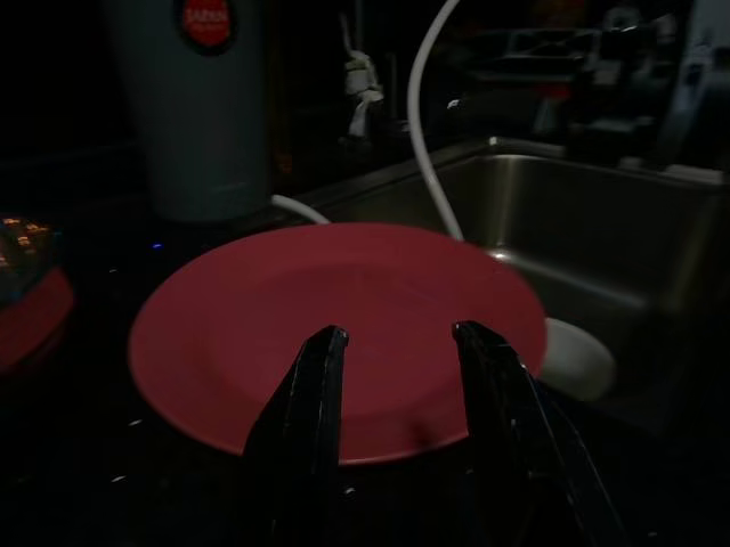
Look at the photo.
1. How far is it from the plate at 343,286 over to the point at 241,94?
19.1 cm.
2. depth of the point at 212,206
40.4 cm.
3. How far away does the plate at 343,286 sit from the point where this was shot?
31.0 cm.
4. is the point at 418,418 nearer to camera compared to the point at 383,286
Yes.
5. I'd like the distance from the camera to the point at 241,94.
37.8 cm.
